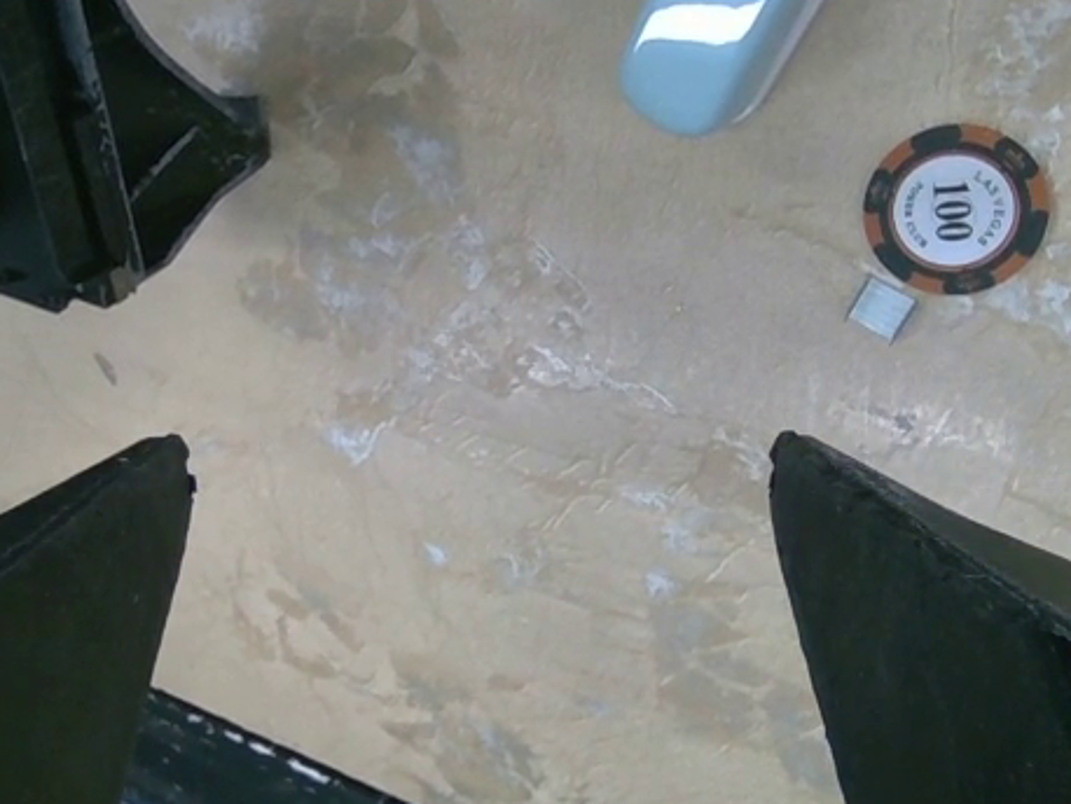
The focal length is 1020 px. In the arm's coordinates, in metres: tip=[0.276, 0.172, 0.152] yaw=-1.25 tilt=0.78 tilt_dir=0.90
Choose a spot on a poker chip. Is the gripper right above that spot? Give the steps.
Poker chip: at (955, 202)
Going straight down, the gripper lands at: (726, 345)
Error right in the image ~ 0.053 m
Error up in the image ~ 0.040 m
Image right, in the arm's axes = (cos(yaw), sin(yaw)) = (cos(-1.25), sin(-1.25)) = (0.315, -0.949)
Image up, in the arm's axes = (-sin(yaw), cos(yaw)) = (0.949, 0.315)
Move = error right * image right + error up * image up = 0.053 * (0.315, -0.949) + 0.040 * (0.949, 0.315) = (0.055, -0.038) m
New position = tip + move = (0.276, 0.172) + (0.055, -0.038) = (0.331, 0.134) m
Length of the move = sqrt(0.055**2 + (-0.038)**2) = 0.067 m
Lined up (within 0.02 m)? 0.067 >= 0.02, so no
